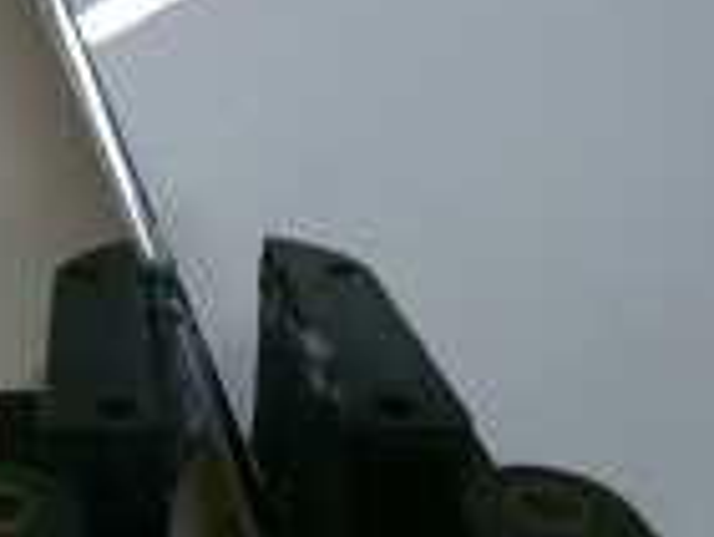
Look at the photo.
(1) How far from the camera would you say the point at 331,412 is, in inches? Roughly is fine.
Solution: 3 inches
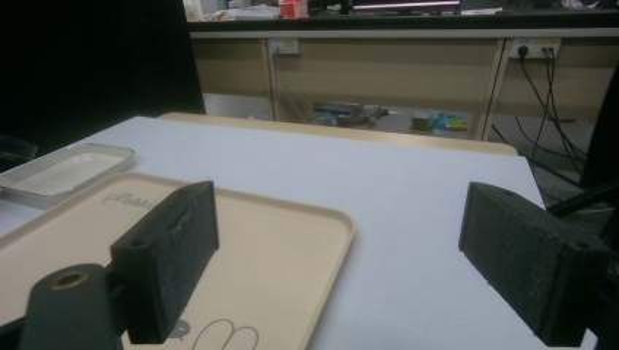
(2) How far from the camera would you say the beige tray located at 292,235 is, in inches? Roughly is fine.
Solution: 14 inches
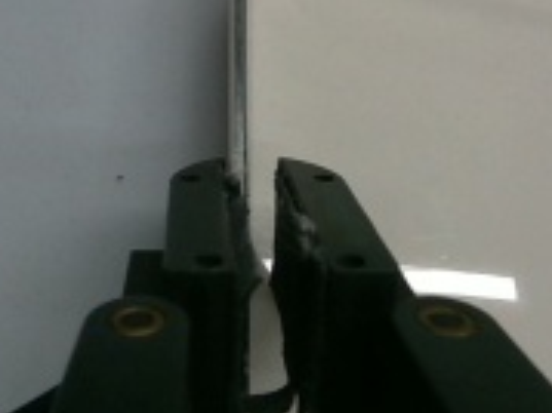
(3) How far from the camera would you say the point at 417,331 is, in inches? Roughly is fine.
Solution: 3 inches
